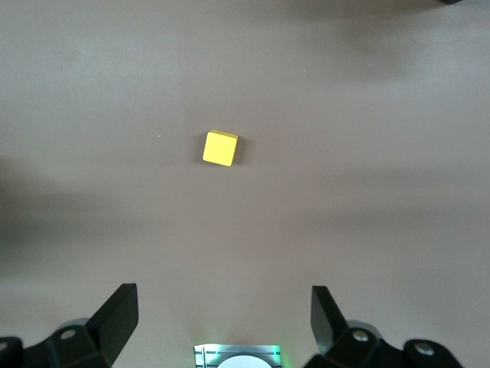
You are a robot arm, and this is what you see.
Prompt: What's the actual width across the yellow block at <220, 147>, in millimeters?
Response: 51 mm, roughly.

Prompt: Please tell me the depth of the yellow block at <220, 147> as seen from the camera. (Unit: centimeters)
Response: About 50.8 cm from the camera.

